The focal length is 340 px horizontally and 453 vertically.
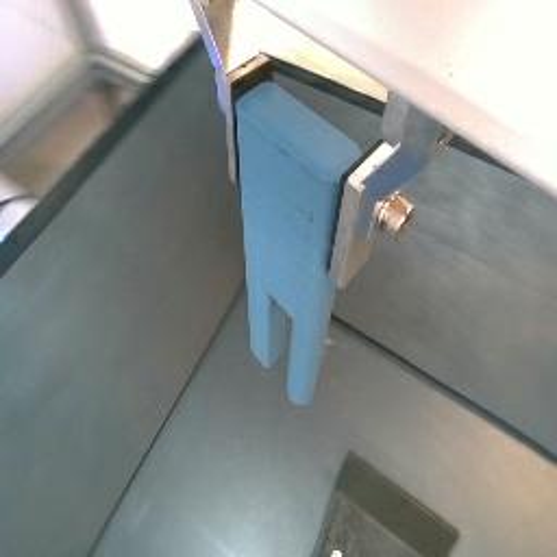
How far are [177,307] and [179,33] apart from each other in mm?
462

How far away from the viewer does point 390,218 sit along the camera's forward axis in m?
0.108

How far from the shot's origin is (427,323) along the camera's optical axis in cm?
42.0

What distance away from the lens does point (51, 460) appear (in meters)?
0.347

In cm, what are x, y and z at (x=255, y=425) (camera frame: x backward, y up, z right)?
(-42.2, -13.4, -2.0)

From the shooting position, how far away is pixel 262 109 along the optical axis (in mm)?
134

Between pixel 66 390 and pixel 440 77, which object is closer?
pixel 440 77

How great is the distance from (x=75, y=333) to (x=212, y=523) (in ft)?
0.712

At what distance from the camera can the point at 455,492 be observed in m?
0.382

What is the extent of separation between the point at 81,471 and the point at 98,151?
0.876 ft

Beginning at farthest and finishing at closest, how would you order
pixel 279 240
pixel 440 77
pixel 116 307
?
pixel 116 307, pixel 279 240, pixel 440 77

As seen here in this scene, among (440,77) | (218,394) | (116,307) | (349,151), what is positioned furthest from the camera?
(218,394)

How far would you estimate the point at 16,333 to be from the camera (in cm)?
33.0

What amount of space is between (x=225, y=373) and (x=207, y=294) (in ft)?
0.268

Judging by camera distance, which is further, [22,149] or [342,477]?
[22,149]

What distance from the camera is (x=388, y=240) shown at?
16.79 inches

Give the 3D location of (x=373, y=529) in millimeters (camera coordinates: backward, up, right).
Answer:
(-365, -202, 109)

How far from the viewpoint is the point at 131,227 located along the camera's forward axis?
0.398 m

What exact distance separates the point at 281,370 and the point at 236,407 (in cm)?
6.9

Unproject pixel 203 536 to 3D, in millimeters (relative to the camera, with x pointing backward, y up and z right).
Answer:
(-376, -213, -76)

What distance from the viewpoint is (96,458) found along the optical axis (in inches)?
14.68

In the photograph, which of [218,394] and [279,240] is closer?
[279,240]

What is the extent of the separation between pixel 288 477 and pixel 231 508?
6.9 cm
